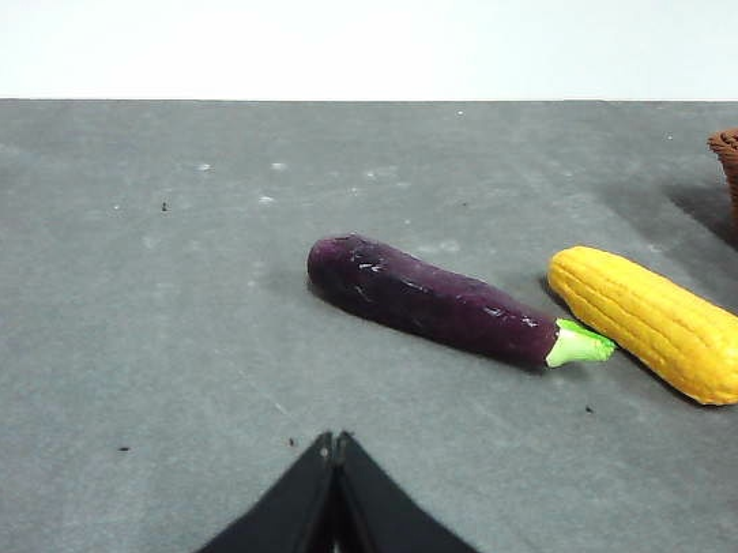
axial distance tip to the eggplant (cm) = 19.7
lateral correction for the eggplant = right
